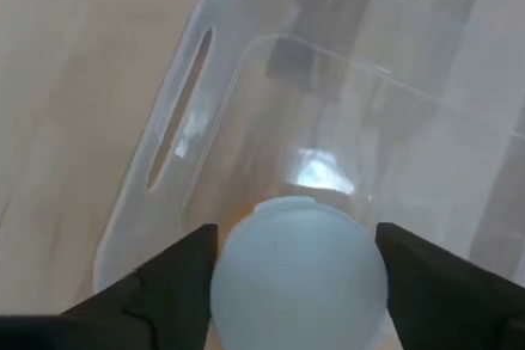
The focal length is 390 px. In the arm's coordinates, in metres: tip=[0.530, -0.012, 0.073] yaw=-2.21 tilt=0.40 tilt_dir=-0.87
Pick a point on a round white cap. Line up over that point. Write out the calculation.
Round white cap: pixel (295, 270)
Spot straight below the gripper: (297, 237)
Gap right in the image ≈ -0.003 m
Gap up in the image ≈ -0.006 m
Image right, in the arm's axes = (cos(yaw), sin(yaw)) = (cos(-2.21), sin(-2.21)) = (-0.597, -0.803)
Image up, in the arm's axes = (-sin(yaw), cos(yaw)) = (0.803, -0.597)
Move = gap right * image right + gap up * image up = -0.003 * (-0.597, -0.803) + (-0.006) * (0.803, -0.597) = (-0.003, 0.006) m
Goal = tip + move = (0.530, -0.012) + (-0.003, 0.006) = (0.527, -0.006) m
Distance to move = sqrt((-0.003)^2 + 0.006^2) = 0.007 m
Already lined up (within 0.02 m)? 0.007 < 0.02, so yes
